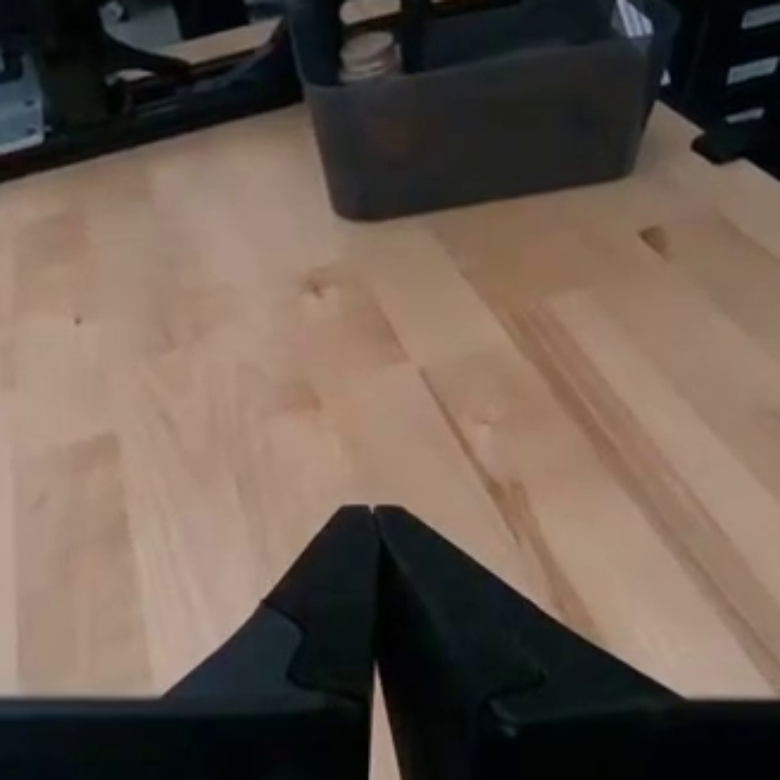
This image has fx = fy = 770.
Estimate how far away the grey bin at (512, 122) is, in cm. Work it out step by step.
Real span ~ 18.4 cm
Edge pixels: (315, 125), (664, 66)
Span in the image = sqrt((664 - 315)**2 + (125 - 66)**2) = 354 px
Depth = focal length * real span / span in the image = 770 * 18.4 / 354 = 40.0 cm
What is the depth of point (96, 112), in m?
0.538
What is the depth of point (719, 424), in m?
0.306
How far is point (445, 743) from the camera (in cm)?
7.3
